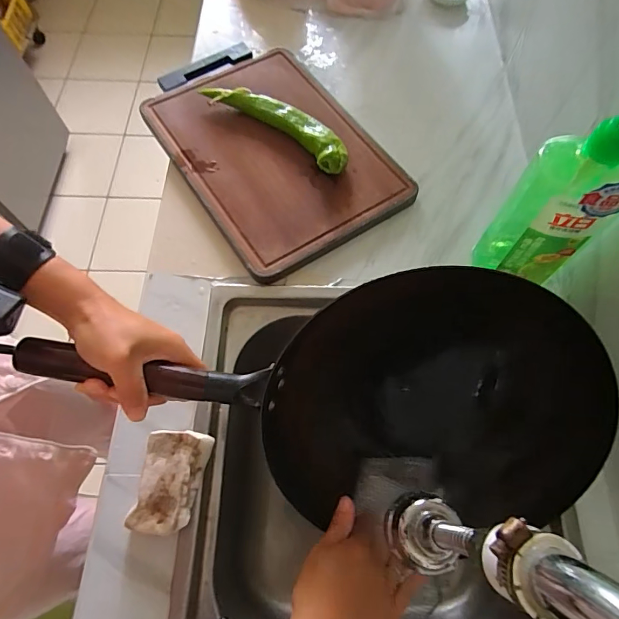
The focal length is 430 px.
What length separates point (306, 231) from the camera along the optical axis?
1.812 ft

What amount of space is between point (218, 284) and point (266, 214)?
118mm

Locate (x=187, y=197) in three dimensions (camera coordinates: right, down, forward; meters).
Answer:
(-0.166, -0.152, 0.589)

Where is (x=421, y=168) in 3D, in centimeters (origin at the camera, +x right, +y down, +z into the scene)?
(16.4, -20.7, 62.5)

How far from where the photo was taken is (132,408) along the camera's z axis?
0.35 m

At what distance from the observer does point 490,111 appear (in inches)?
26.75

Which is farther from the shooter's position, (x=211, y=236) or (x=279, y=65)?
(x=279, y=65)

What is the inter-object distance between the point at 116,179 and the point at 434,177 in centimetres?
136.9

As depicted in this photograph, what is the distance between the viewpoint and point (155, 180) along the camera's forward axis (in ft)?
5.28

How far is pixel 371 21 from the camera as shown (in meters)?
0.79

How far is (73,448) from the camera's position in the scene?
525 mm

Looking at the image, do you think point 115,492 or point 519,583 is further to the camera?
point 115,492

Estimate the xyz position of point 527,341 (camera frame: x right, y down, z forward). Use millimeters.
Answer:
(175, 26, 339)

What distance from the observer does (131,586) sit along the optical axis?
416 mm

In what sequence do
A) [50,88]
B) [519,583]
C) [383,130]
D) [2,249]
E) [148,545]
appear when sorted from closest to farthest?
[519,583] → [2,249] → [148,545] → [383,130] → [50,88]

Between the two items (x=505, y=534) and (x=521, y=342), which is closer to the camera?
(x=505, y=534)

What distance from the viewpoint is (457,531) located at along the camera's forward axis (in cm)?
26.1

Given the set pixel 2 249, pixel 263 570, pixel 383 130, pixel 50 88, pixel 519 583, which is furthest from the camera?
pixel 50 88

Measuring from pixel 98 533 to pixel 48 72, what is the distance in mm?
1967

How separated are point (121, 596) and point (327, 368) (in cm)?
29.7

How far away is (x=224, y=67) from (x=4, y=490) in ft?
2.12

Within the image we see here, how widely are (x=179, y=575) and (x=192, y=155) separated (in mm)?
517

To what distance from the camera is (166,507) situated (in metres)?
0.42
